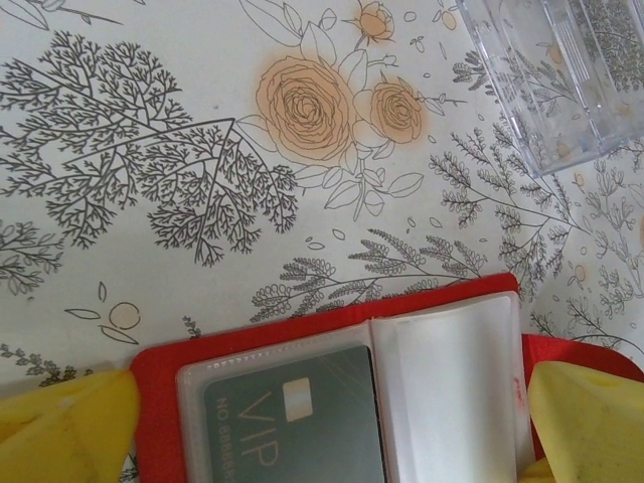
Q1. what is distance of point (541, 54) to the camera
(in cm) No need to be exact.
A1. Approximately 22 centimetres

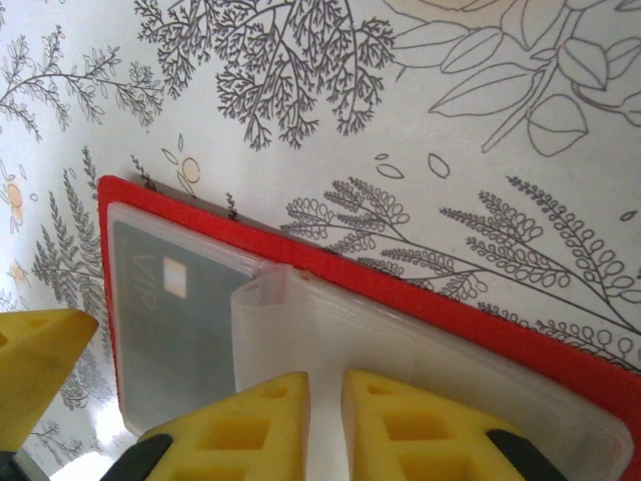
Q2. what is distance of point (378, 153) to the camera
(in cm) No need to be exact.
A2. Approximately 8 centimetres

